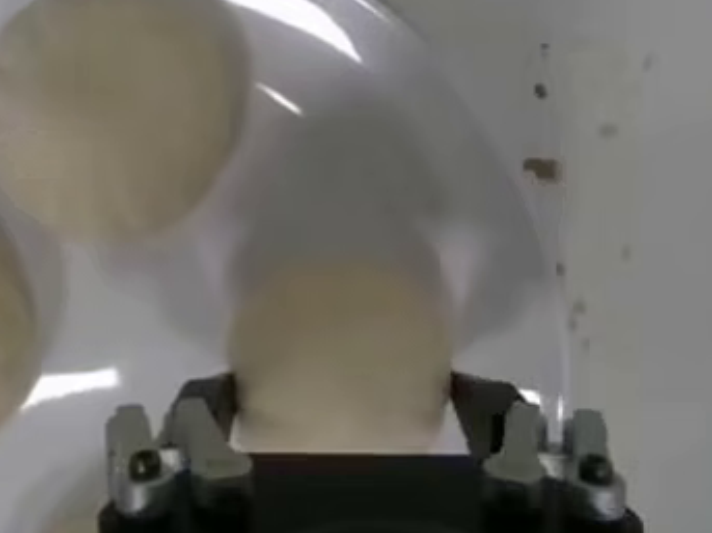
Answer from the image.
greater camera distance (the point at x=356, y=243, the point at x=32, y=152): the point at x=356, y=243
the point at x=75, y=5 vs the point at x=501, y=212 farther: the point at x=501, y=212
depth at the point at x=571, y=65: 26.2 cm
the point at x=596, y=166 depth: 26.5 cm
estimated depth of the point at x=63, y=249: 22.4 cm
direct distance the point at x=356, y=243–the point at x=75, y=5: 12.1 cm
